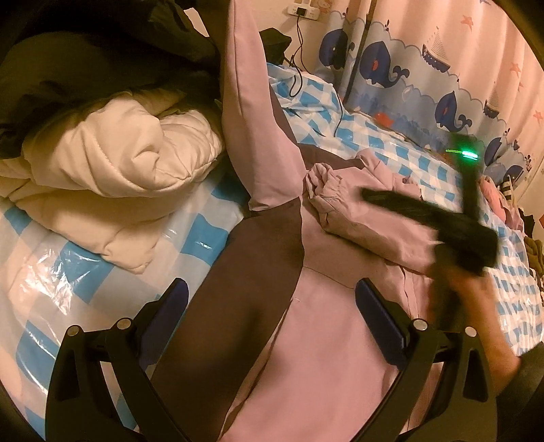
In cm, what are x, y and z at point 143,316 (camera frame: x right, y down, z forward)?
(-5.3, 4.0, 7.0)

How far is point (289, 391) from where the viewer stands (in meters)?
0.14

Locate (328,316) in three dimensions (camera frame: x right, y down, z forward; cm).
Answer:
(6.5, 10.5, 20.8)

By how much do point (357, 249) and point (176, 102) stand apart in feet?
1.05

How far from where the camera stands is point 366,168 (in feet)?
1.42

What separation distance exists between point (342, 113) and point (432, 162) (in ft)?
1.29

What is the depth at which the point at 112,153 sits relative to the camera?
91 millimetres

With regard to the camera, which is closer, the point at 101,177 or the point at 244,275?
the point at 101,177

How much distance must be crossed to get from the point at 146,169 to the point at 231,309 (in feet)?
0.48

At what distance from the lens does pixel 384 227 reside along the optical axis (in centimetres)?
29.5

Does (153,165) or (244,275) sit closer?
(153,165)

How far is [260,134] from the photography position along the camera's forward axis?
222 millimetres

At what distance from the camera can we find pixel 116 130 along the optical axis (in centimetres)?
9.1

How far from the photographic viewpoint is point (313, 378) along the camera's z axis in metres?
0.16

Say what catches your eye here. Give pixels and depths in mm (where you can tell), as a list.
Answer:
- big pink garment (326, 326): 199 mm
- checked bed (51, 272)
- whale curtain (408, 68): 580 mm
- cream quilt (102, 177): 93 mm

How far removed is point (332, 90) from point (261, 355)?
0.75 m

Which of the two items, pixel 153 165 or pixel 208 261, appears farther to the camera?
pixel 208 261

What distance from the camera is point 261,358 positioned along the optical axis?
6.30 inches
